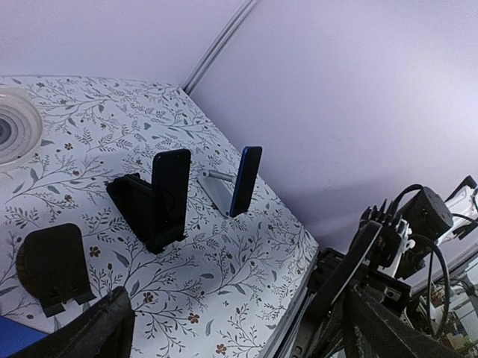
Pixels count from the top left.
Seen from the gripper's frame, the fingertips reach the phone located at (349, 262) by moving 5 cm right, 1 cm up and 1 cm forward.
